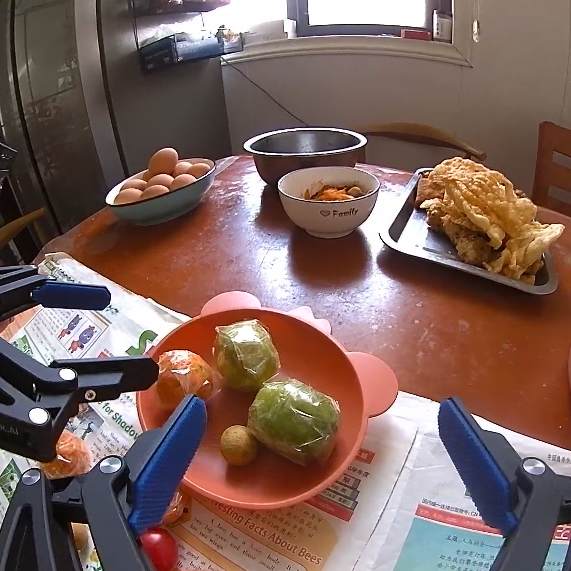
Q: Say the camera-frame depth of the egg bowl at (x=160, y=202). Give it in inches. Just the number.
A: 14.4
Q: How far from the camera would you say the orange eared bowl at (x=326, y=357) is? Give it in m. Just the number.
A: 0.212
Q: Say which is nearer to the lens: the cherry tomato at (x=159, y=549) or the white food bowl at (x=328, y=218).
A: cherry tomato
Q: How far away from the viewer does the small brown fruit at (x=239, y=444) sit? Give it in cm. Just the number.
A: 16.4
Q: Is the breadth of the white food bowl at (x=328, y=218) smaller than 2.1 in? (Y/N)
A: N
